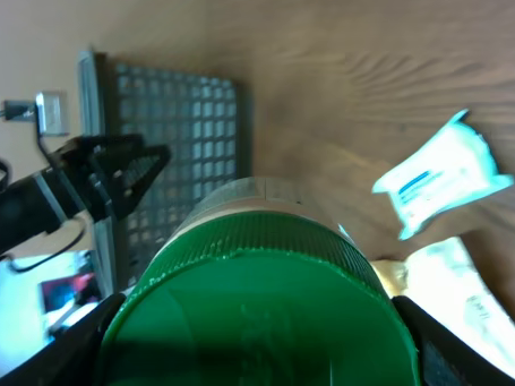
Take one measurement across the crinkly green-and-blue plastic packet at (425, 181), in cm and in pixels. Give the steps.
True size ≈ 10.6 cm
Endpoints: (391, 200), (487, 147)
Size in the image = sqrt((487 - 391)^2 + (200 - 147)^2) = 110 px
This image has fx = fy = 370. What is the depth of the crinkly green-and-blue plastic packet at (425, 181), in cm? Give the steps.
Depth = focal length * true size / size in the image = 370 * 10.6 / 110 = 35.7 cm
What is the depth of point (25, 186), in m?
0.35
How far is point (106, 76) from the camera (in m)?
0.54
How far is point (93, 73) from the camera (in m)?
0.53
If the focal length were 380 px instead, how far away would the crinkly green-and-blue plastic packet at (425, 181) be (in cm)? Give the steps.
Depth = focal length * true size / size in the image = 380 * 10.6 / 110 = 36.6 cm
